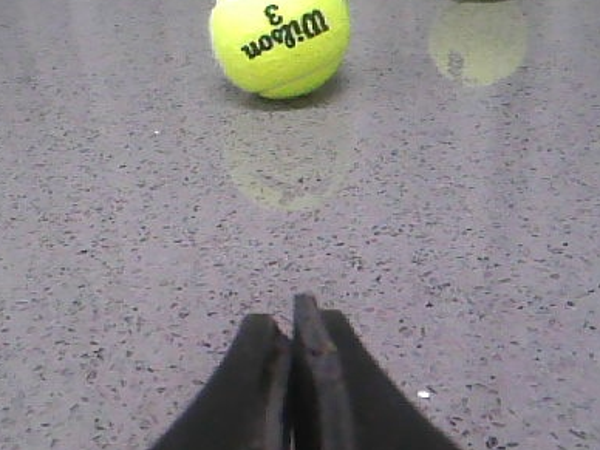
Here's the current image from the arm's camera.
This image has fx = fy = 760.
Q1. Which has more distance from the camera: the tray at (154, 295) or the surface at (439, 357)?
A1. I can't tell, because I don't see any tray.

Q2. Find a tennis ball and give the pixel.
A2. (280, 27)

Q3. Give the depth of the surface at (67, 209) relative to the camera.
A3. 29.2 centimetres

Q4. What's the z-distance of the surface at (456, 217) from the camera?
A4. 27.1 centimetres

